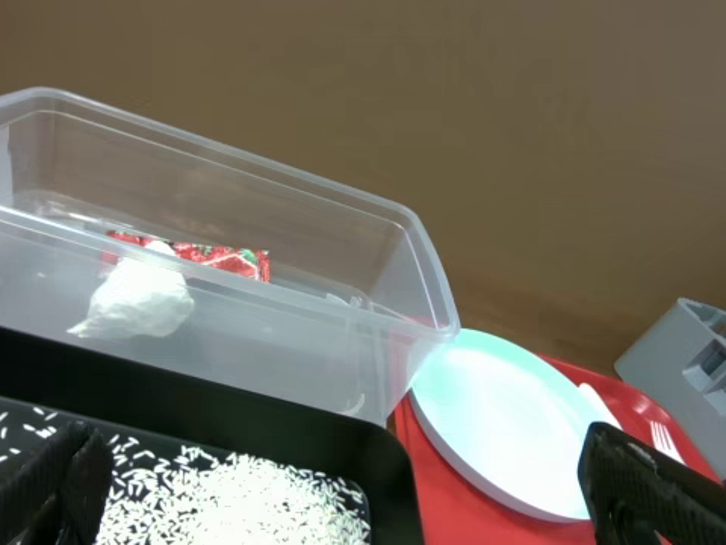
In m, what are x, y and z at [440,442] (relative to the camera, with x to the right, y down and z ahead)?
(0.053, 0.116, 0.337)

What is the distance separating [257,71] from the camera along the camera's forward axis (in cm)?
53.2

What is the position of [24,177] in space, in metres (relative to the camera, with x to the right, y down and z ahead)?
(-0.253, -0.071, 0.356)

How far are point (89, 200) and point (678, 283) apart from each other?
743 millimetres

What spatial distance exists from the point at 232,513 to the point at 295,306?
0.111 meters

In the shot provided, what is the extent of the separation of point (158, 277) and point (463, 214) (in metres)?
0.457

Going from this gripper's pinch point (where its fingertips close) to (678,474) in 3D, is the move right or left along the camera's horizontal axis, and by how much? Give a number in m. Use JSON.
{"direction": "right", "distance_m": 0.050}

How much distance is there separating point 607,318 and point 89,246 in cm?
65.9

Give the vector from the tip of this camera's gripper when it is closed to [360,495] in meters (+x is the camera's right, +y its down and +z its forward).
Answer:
(0.003, 0.098, 0.194)

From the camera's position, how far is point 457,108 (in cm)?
56.5

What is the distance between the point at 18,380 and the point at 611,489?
0.278 metres

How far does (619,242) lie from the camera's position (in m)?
0.666

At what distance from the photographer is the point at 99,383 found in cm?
25.4

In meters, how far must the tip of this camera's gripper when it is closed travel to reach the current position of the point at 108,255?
0.190

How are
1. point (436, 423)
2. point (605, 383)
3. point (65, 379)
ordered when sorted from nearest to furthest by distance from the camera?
point (65, 379) < point (436, 423) < point (605, 383)

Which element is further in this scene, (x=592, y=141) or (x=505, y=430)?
(x=592, y=141)

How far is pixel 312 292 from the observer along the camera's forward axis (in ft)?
1.455

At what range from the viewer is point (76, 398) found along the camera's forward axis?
25.6 centimetres

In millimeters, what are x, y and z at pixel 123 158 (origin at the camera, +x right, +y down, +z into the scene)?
(-192, -91, 384)

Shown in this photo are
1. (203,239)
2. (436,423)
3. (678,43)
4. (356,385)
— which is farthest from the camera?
(678,43)

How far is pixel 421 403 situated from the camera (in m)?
0.360

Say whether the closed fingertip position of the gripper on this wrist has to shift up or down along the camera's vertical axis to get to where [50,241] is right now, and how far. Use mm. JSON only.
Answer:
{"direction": "up", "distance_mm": 49}

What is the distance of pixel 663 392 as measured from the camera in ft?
1.642

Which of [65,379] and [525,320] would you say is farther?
[525,320]

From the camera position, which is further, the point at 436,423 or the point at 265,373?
the point at 436,423

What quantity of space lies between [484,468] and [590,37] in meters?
0.462

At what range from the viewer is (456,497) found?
31.6 cm
